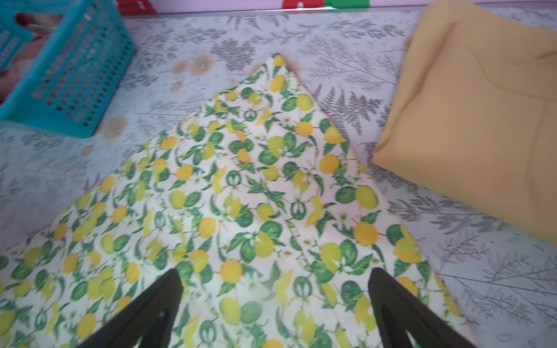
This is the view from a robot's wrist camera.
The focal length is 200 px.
How much lateral travel brings the tool tip in line with the lemon cloth located at column 246, row 199 in centimetres? A rough figure will do. Answer in a sentence.
=> I'd say 3 centimetres to the left.
What three-part shift, in the hand's frame, reaches the teal basket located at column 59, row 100 in centimetres? A rough figure will do. Answer in a sentence.
=> 29 centimetres to the left, 5 centimetres up and 22 centimetres forward to get there.
Estimate how much forward motion is left before the fingertips come level with the lemon cloth located at column 246, row 199. In centimetres, please. A rough figure will do. Tell me briefly.
=> Approx. 14 centimetres.
